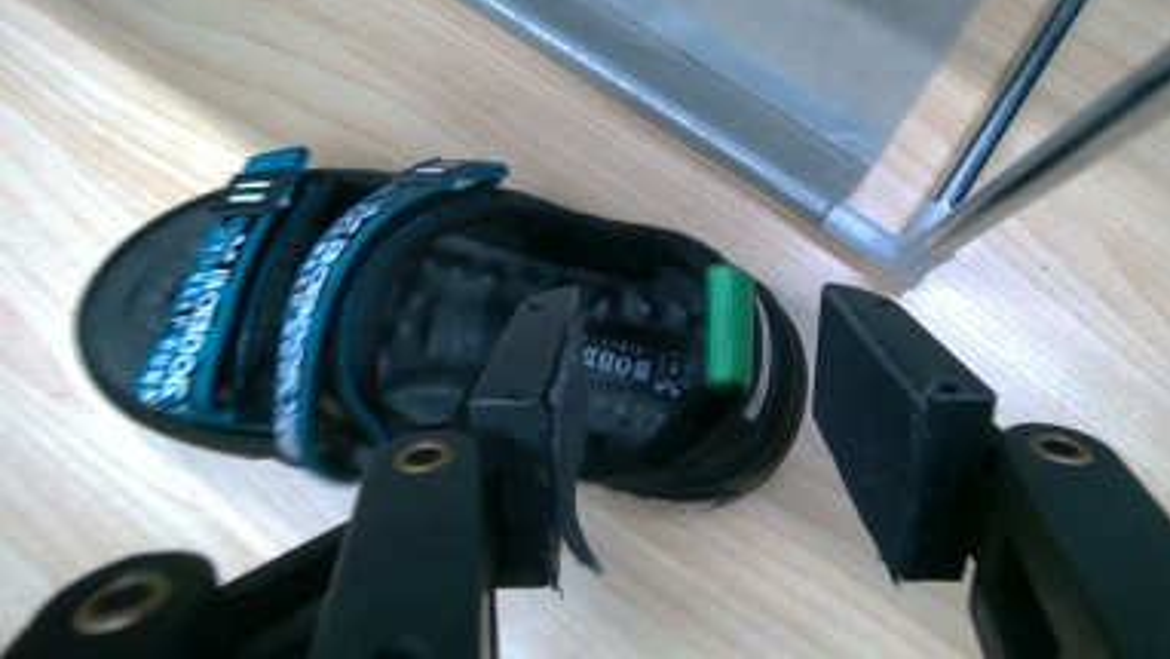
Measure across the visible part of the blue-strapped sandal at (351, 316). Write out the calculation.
Actual size ≈ 18.4 cm
Edges: (83, 300), (798, 345)
Size in pixels = sqrt((798 - 83)^2 + (345 - 300)^2) = 716 px
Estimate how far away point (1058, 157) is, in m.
0.131
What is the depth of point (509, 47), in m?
0.232
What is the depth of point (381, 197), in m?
0.127
